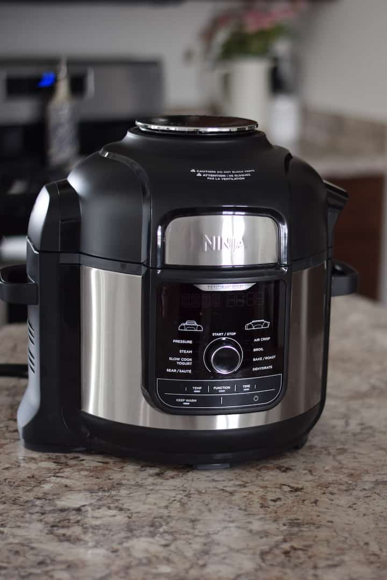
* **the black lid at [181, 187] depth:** 1.22 meters
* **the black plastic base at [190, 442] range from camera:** 1.27 meters
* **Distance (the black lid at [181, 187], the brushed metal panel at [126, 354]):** 0.18 meters
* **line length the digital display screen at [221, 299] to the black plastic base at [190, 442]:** 0.15 meters
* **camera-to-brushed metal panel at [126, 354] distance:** 1.26 meters
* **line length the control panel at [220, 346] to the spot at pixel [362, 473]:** 0.21 meters
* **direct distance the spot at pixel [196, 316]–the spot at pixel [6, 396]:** 0.35 meters
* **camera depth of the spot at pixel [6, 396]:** 1.48 meters
